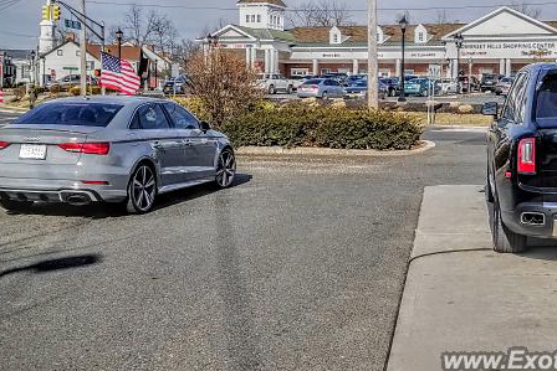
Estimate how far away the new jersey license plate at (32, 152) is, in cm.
884.4
